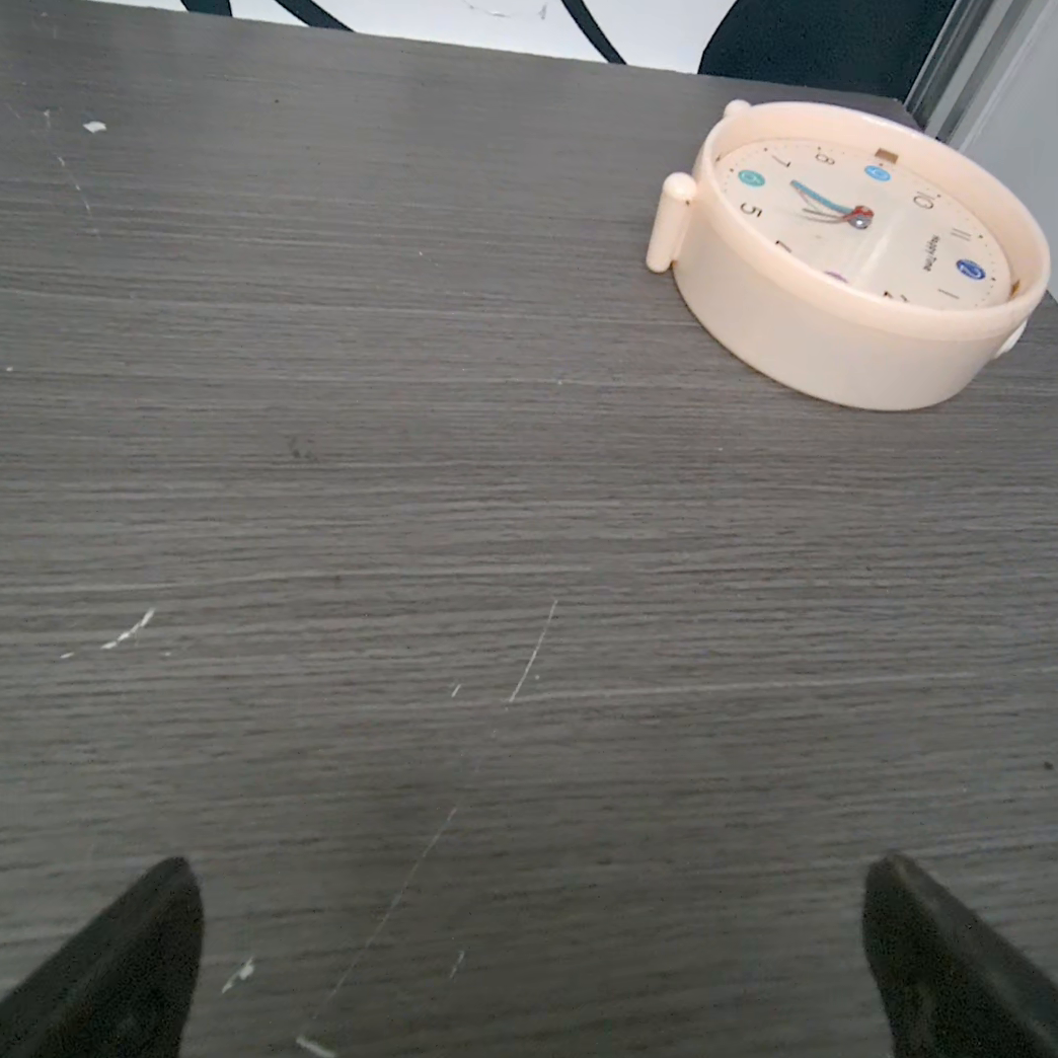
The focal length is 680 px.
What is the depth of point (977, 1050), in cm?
7.1
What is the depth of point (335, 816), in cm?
13.6
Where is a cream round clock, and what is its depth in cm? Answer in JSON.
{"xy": [859, 261], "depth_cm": 21.8}
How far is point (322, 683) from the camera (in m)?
0.151
